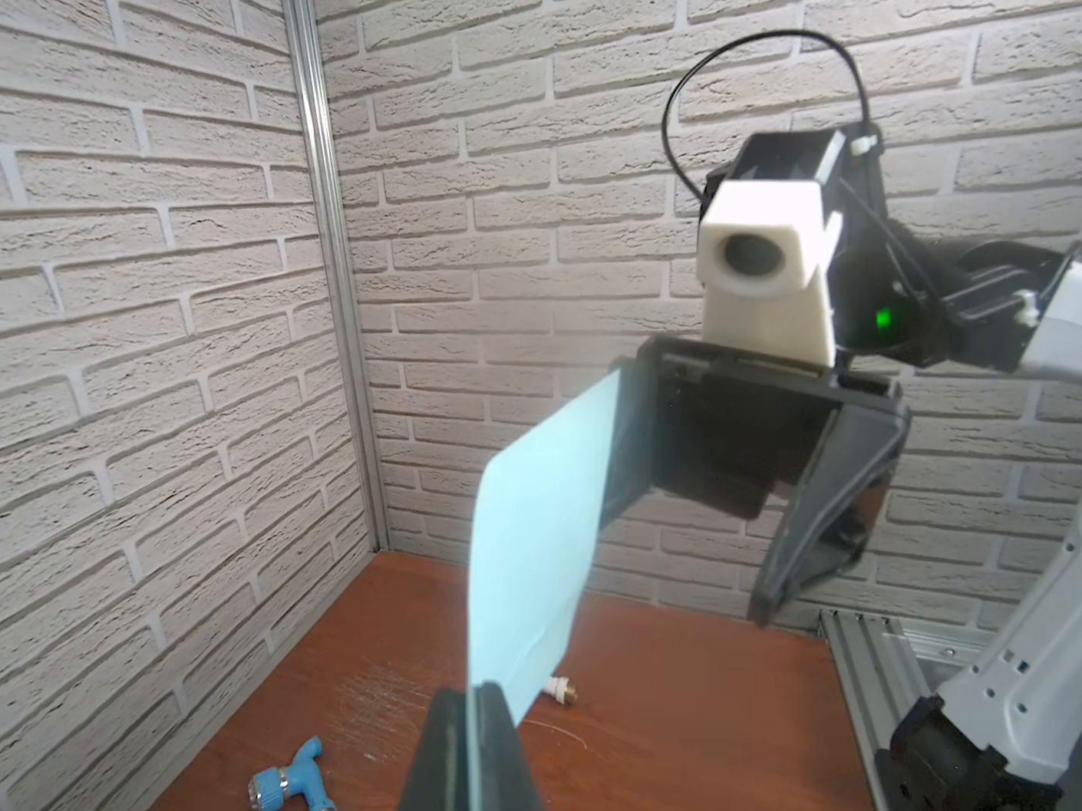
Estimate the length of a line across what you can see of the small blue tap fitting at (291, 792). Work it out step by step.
Physical size ≈ 7.3 cm
Edges: (250, 802), (323, 786)
Size in pixels = √((323 - 250)² + (802 - 786)²) = 75 px
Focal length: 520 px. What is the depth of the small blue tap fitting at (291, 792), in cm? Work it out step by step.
Distance from the camera = focal length · physical size / size in pixels = 520 · 7.3 / 75 = 50.6 cm
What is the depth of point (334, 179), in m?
0.794
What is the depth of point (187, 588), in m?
0.631
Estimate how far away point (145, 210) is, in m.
0.560
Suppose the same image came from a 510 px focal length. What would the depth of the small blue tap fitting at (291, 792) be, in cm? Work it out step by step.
Distance from the camera = focal length · physical size / size in pixels = 510 · 7.3 / 75 = 49.6 cm
